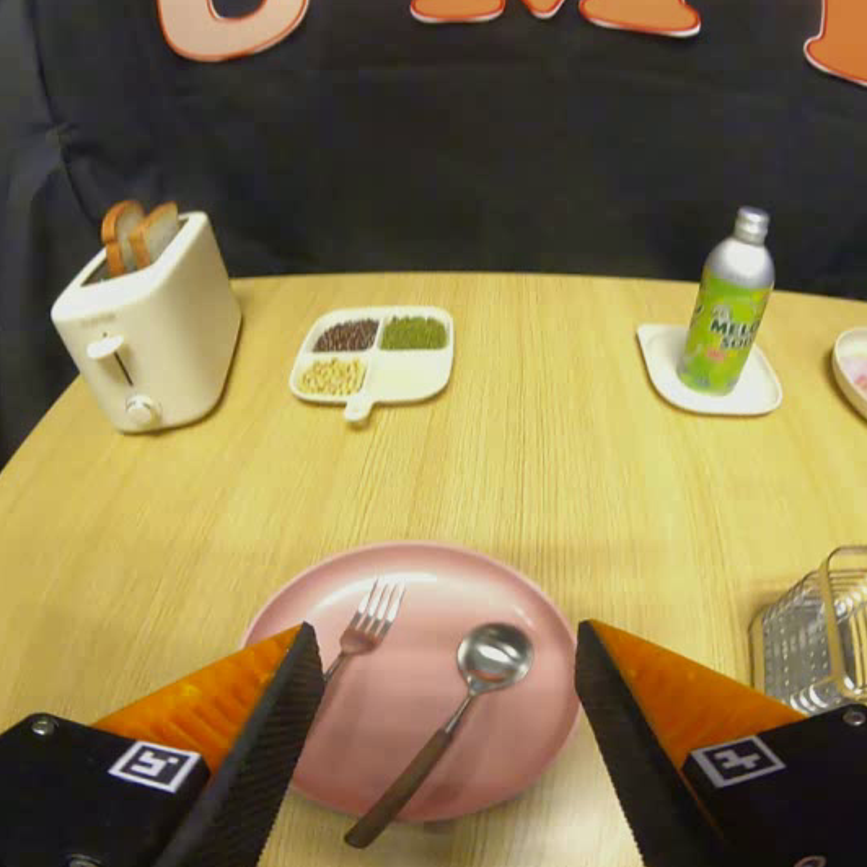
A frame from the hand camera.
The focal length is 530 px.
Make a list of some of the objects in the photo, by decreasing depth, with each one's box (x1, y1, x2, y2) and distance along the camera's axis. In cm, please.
- white divided dish: [288, 305, 456, 424]; 52.1 cm
- white divided dish: [637, 324, 782, 416]; 47.7 cm
- bread slice: [101, 199, 143, 277]; 42.8 cm
- white toaster: [51, 212, 241, 434]; 41.9 cm
- green bottle: [678, 207, 774, 394]; 39.1 cm
- silver fork: [324, 579, 404, 683]; 33.1 cm
- silver spoon: [344, 623, 533, 847]; 30.2 cm
- pink plate: [244, 541, 579, 821]; 28.3 cm

